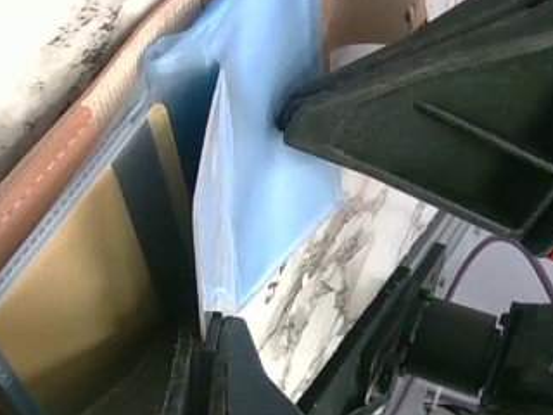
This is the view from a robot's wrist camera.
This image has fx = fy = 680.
- In this image, is the spot at (222, 89) over 3in away from the camera? (Y/N)
- Y
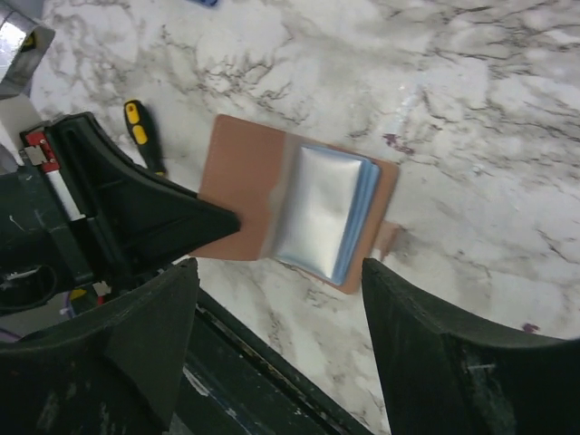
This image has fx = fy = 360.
- In this image, is the spot at (420, 149) over 17in away from the camera? (Y/N)
- N
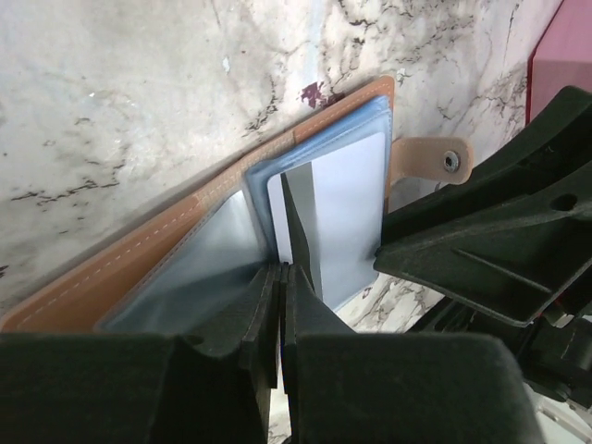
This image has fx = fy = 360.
- In this image, is the spot at (487, 77) over 4in away from the camera? (Y/N)
- Y
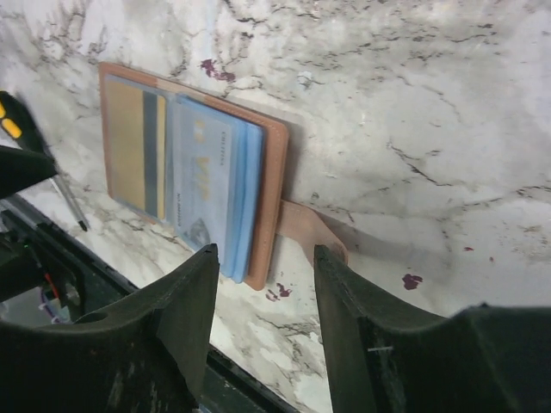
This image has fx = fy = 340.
- In this image, is the spot at (385, 191) over 10in away from the camera? (Y/N)
- N
